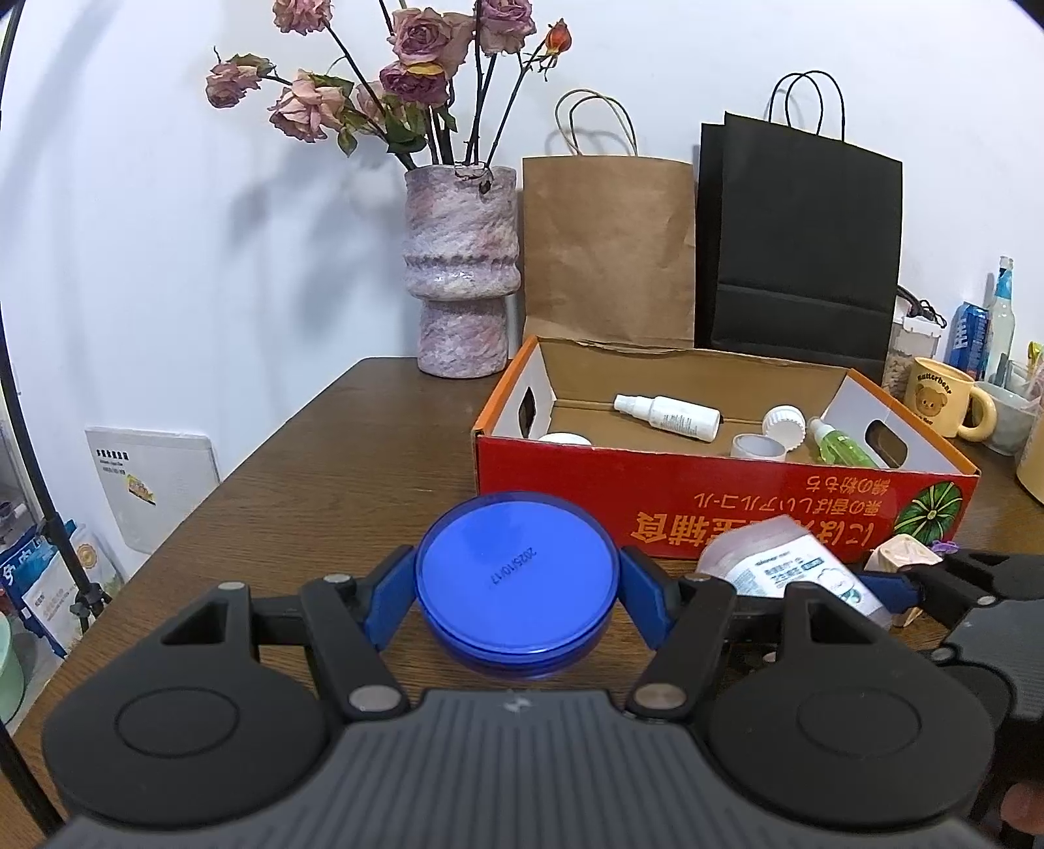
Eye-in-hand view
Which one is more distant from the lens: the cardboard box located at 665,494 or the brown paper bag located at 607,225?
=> the brown paper bag
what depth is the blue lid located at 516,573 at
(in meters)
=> 0.142 m
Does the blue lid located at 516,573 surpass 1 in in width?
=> yep
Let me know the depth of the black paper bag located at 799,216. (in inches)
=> 17.2 in
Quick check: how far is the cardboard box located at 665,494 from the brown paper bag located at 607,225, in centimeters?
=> 38.3 cm
